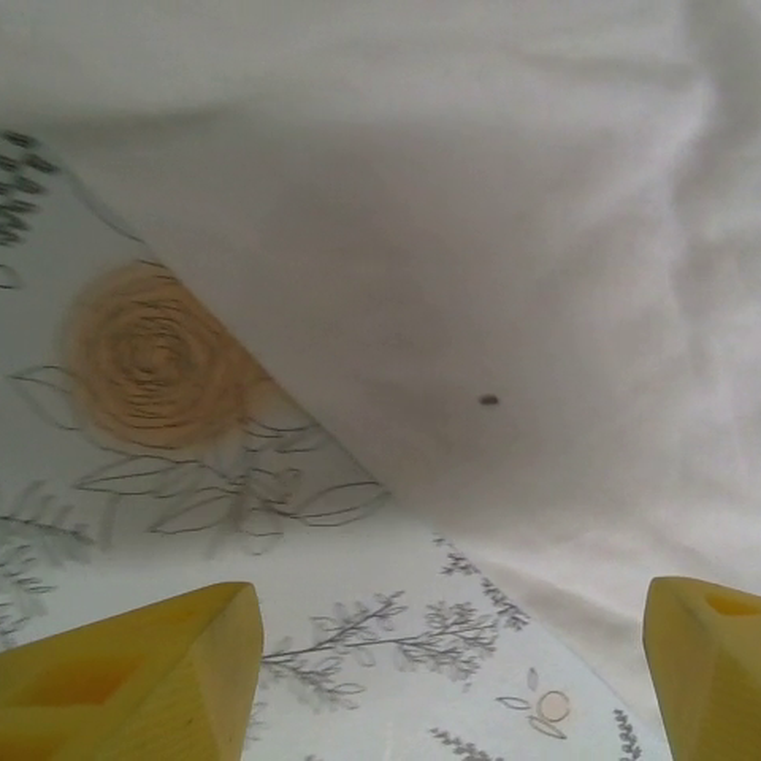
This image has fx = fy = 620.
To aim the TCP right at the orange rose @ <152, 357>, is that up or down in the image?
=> Should be up.
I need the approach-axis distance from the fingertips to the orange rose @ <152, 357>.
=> About 47 millimetres along the axis.
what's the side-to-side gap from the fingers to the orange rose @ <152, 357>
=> Best guess: 62 millimetres to the left.
